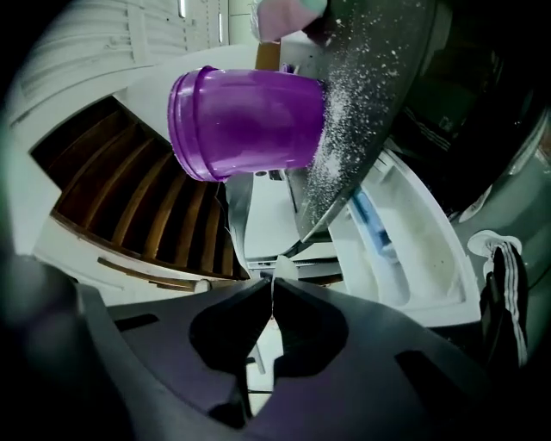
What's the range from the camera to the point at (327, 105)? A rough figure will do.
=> Around 0.10 metres.
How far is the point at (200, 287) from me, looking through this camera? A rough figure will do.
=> Around 0.19 metres.
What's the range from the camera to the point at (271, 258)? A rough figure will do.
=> Around 0.58 metres.
